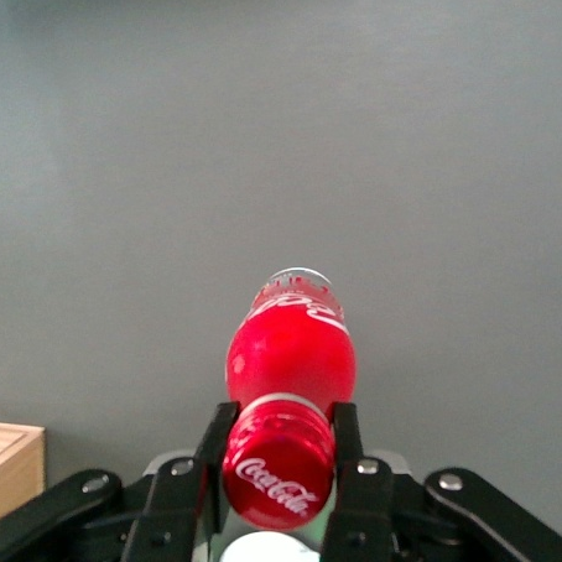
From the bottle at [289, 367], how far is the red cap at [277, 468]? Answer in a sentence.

Taking depth into account, the bottle at [289, 367] and the red cap at [277, 468] are 1.8 inches apart.

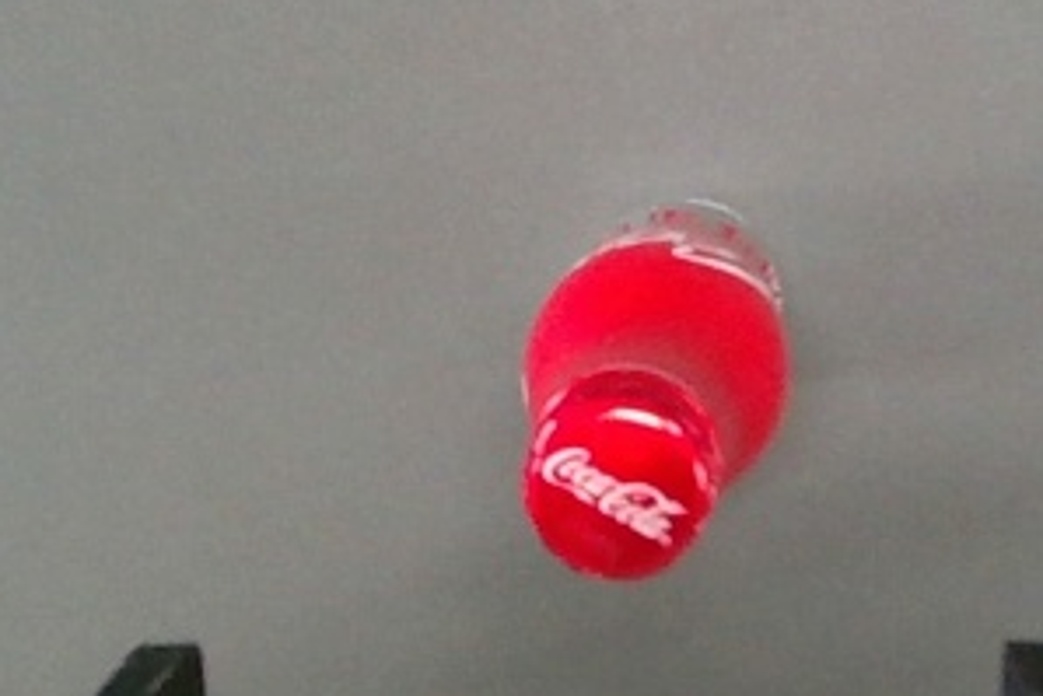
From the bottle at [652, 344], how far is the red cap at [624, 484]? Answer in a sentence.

Taking depth into account, the bottle at [652, 344] and the red cap at [624, 484] are 1.3 inches apart.

